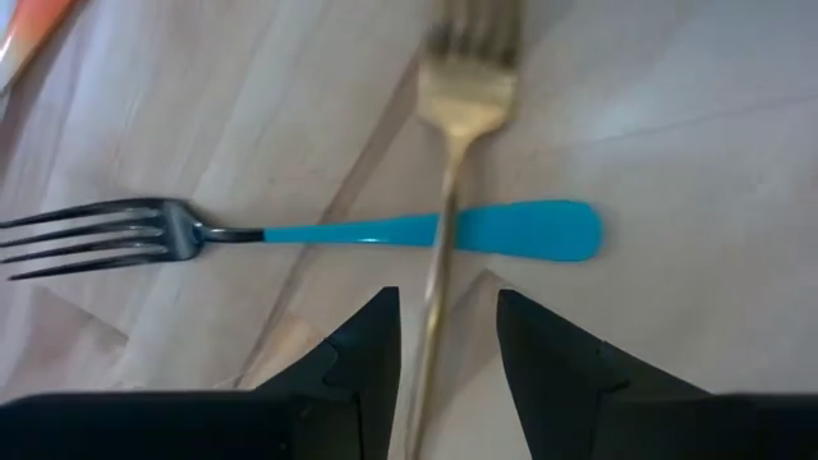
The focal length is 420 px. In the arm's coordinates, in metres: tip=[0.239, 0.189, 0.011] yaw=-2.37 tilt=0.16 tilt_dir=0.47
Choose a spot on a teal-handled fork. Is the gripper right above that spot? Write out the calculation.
Teal-handled fork: pixel (382, 233)
Spot straight below the gripper: (455, 276)
Offset right in the image ≈ -0.022 m
Offset up in the image ≈ 0.015 m
Image right, in the arm's axes = (cos(yaw), sin(yaw)) = (cos(-2.37), sin(-2.37)) = (-0.717, -0.697)
Image up, in the arm's axes = (-sin(yaw), cos(yaw)) = (0.697, -0.717)
Move = offset right × image right + offset up × image up = -0.022 × (-0.717, -0.697) + 0.015 × (0.697, -0.717) = (0.026, 0.005) m
New position = tip + move = (0.239, 0.189) + (0.026, 0.005) = (0.265, 0.194) m
Length of the move = √(0.026² + 0.005²) = 0.026 m
Lined up (within 0.02 m)? 0.026 ≥ 0.02, so no
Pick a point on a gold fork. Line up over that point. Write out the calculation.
Gold fork: pixel (450, 192)
Spot straight below the gripper: (455, 276)
Offset right in the image ≈ -0.002 m
Offset up in the image ≈ 0.027 m
Image right, in the arm's axes = (cos(yaw), sin(yaw)) = (cos(-2.37), sin(-2.37)) = (-0.717, -0.697)
Image up, in the arm's axes = (-sin(yaw), cos(yaw)) = (0.697, -0.717)
Move = offset right × image right + offset up × image up = -0.002 × (-0.717, -0.697) + 0.027 × (0.697, -0.717) = (0.020, -0.018) m
New position = tip + move = (0.239, 0.189) + (0.020, -0.018) = (0.259, 0.171) m
Length of the move = √(0.020² + (-0.018)²) = 0.027 m
Lined up before moving (within 0.02 m)? 0.027 ≥ 0.02, so no
